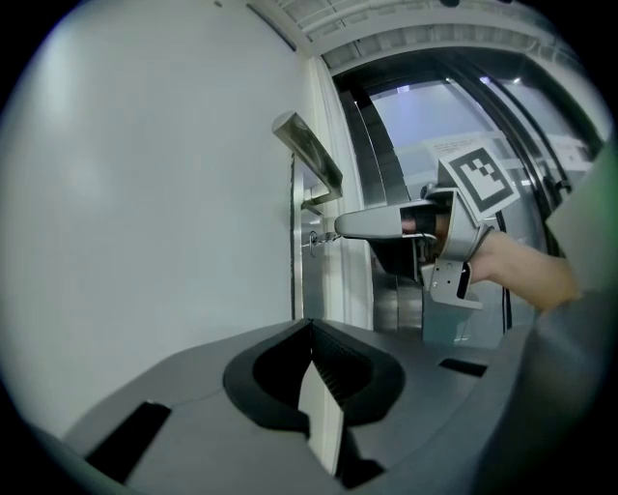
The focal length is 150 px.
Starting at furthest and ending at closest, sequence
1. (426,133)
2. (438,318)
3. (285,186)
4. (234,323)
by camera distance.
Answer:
(426,133)
(438,318)
(285,186)
(234,323)

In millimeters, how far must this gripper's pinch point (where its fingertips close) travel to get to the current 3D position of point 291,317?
67

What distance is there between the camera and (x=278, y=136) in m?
0.097

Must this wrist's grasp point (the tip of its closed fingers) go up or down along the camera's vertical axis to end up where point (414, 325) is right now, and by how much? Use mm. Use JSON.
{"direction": "down", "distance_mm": 248}

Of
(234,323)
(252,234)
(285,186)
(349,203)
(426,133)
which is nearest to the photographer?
(234,323)

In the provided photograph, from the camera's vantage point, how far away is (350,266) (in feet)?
0.826

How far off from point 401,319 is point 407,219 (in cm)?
54.6

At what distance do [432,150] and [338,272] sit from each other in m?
0.759

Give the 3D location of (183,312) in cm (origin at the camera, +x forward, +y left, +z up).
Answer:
(7.4, 8.3, -4.3)

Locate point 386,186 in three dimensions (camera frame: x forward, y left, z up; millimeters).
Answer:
(587, -350, 280)

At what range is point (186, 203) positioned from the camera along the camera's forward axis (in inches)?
3.34

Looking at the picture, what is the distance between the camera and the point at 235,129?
4.76 inches

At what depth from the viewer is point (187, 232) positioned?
3.34 inches

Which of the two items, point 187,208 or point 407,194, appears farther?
point 407,194

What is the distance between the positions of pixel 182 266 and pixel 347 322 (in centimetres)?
23.7

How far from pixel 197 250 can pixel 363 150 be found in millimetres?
731

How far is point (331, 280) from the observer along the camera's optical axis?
23.0cm

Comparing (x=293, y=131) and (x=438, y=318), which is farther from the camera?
(x=438, y=318)

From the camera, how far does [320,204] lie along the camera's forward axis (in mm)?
228

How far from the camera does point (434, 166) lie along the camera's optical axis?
0.477 m

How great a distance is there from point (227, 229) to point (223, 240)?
0.010 meters

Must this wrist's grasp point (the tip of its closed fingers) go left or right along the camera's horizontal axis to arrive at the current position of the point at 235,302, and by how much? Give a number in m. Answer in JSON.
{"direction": "left", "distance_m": 0.070}

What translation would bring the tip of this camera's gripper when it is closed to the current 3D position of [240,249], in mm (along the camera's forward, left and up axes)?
(12, 69, 52)

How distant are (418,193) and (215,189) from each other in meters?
0.702

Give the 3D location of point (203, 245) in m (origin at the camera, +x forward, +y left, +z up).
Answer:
(0.094, 0.078, 0.002)

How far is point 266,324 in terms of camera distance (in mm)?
131

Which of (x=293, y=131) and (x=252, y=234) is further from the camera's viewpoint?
(x=252, y=234)
